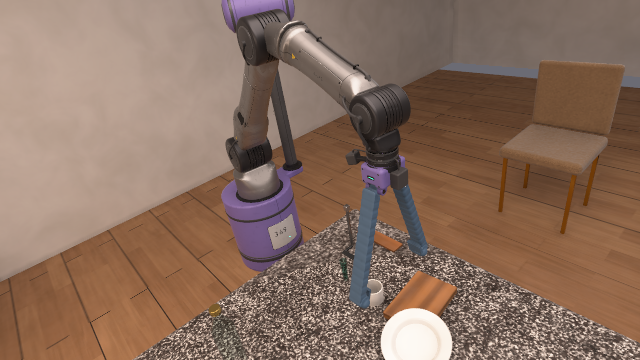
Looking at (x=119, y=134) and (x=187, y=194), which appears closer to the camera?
(x=119, y=134)

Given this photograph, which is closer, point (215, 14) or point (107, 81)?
point (107, 81)

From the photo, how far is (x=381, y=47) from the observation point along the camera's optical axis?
5142 millimetres

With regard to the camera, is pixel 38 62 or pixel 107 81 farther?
pixel 107 81

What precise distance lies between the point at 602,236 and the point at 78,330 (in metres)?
3.45

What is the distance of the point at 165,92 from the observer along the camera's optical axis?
345.0 centimetres

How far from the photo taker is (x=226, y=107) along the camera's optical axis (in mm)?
3890

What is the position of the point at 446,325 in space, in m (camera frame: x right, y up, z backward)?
(0.324, -0.373, -0.968)

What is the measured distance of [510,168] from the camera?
330.3cm

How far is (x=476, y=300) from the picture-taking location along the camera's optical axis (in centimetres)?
108.7

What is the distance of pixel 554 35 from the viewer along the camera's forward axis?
5.09 meters

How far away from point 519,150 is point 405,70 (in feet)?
11.31

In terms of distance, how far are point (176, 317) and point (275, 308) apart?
153.7 cm

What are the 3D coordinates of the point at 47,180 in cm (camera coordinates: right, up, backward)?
(-219.4, -0.4, -304.4)

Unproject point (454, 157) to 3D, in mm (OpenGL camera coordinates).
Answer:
(1288, 215, -3620)

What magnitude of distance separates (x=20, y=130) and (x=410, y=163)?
127.32 inches

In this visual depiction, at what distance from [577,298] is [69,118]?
3725 mm

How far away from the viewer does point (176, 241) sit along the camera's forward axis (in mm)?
3136

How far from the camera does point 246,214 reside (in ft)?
4.80

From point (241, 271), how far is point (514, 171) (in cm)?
241.3

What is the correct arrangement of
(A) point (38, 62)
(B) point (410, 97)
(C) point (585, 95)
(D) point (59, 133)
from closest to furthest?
(C) point (585, 95) → (A) point (38, 62) → (D) point (59, 133) → (B) point (410, 97)

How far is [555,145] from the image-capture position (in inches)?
97.10

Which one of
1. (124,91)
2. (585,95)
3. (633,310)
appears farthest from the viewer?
(124,91)
